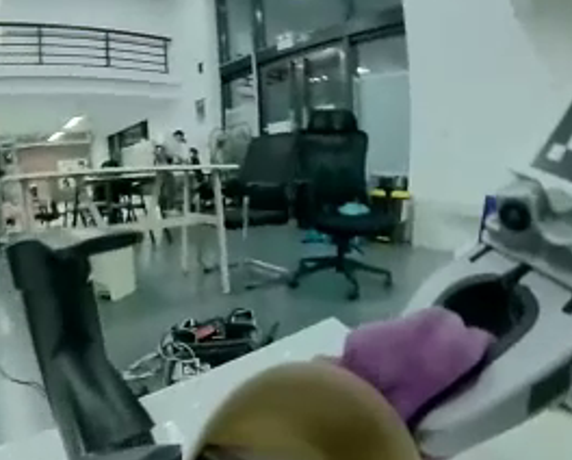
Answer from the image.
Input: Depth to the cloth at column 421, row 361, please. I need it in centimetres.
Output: 13.2 cm
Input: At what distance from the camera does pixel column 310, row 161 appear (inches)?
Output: 89.0 in
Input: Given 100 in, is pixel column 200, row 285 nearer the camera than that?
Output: yes
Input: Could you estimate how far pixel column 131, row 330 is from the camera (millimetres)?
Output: 1273 mm
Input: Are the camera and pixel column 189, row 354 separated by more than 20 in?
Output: yes
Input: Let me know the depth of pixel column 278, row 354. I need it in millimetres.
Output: 354 mm
